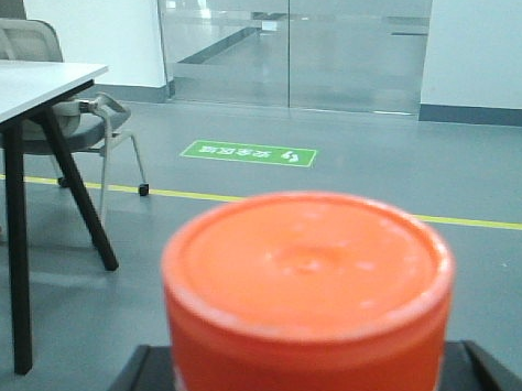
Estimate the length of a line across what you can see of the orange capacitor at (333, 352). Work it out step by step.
True span: about 4.0 cm
Endpoints: (172, 352), (443, 352)
Span in the image = 443 - 172 = 271 px
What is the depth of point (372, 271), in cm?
8.2
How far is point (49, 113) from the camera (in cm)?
162.5
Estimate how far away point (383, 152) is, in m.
3.204
